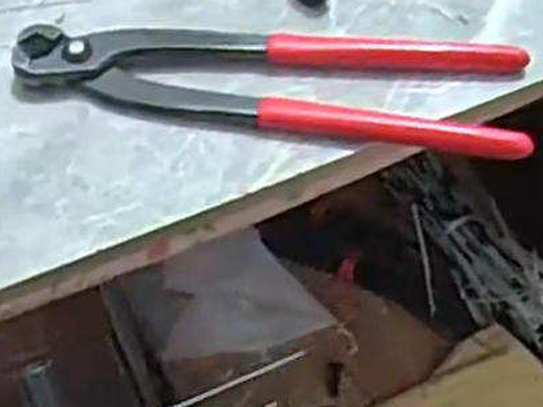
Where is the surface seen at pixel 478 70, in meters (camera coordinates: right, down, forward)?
(0.082, -0.053, 0.368)

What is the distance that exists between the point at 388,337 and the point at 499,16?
798 millimetres

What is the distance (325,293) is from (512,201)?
0.262m

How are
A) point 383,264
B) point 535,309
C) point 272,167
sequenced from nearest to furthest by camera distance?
point 272,167, point 535,309, point 383,264

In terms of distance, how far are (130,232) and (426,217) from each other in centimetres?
90.4

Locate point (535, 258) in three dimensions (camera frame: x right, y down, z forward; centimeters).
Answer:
(32.0, 6.6, 112.7)

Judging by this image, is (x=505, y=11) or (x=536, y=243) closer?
(x=505, y=11)

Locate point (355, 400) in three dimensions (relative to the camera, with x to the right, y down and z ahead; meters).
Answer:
(0.100, 0.237, 1.114)

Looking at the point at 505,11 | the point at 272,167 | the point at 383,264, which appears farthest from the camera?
the point at 383,264

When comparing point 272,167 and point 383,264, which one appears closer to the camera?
point 272,167

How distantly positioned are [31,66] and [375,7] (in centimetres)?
14.4

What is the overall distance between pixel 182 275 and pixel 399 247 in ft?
0.969

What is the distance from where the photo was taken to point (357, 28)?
0.384 metres

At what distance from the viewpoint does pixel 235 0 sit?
15.55 inches

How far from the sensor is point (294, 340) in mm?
1123

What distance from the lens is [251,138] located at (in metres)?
0.357

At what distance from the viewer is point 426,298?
1163 millimetres

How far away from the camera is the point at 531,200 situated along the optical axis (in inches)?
45.12

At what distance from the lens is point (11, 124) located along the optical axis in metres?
0.362

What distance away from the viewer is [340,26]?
38.4 centimetres

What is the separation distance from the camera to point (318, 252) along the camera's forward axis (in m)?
1.216

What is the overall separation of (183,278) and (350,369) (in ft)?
0.762

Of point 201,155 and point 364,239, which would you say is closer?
point 201,155
